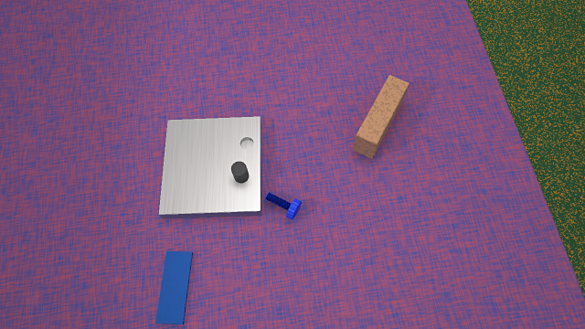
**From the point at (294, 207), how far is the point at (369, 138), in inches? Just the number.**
4

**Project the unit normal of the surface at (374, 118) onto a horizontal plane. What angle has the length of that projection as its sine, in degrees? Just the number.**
0

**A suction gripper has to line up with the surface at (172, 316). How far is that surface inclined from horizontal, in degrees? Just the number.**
0

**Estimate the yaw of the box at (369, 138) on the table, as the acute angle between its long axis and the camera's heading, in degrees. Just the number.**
33

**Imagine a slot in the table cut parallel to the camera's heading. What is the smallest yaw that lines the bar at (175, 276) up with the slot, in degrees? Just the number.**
6

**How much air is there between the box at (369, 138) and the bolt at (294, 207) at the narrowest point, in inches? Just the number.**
3

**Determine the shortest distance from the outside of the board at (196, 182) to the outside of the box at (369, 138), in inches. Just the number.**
4

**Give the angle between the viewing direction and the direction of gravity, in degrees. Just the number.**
24

